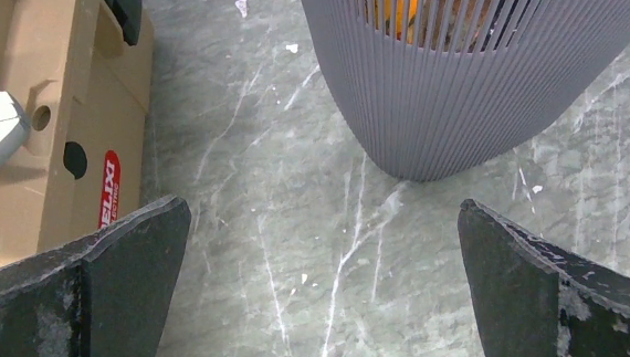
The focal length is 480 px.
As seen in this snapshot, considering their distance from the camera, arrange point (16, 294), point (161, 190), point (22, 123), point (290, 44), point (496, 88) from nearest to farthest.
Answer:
point (16, 294)
point (22, 123)
point (496, 88)
point (161, 190)
point (290, 44)

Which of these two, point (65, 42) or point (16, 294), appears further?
point (65, 42)

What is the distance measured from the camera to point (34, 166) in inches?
9.15

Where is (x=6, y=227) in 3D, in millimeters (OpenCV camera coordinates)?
(-137, 21, 220)

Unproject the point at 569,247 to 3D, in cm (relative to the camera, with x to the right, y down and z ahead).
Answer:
(20.2, 5.4, 37.0)

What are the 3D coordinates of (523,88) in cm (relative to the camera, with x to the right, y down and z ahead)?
(11.4, -4.9, 25.1)

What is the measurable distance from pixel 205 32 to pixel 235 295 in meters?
0.263

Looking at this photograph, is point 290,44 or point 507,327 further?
point 290,44

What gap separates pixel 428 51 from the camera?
0.225 m

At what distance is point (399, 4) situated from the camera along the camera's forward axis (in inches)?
8.10

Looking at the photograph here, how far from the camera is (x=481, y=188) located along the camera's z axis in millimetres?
394

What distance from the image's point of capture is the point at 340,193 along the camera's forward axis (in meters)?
0.405

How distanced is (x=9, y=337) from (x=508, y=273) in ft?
0.303

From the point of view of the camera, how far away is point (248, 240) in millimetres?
398

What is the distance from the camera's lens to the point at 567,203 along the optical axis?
38.3 centimetres

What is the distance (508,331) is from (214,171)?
0.347 metres

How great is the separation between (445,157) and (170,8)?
1.097 ft

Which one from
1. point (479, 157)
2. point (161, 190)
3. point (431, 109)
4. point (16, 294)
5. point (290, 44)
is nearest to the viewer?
point (16, 294)

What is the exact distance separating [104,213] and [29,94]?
115 mm

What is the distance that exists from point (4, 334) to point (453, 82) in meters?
0.221

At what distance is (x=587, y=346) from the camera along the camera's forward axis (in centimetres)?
7.1

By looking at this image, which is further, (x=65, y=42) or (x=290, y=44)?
(x=290, y=44)

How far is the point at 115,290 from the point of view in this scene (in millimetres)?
106
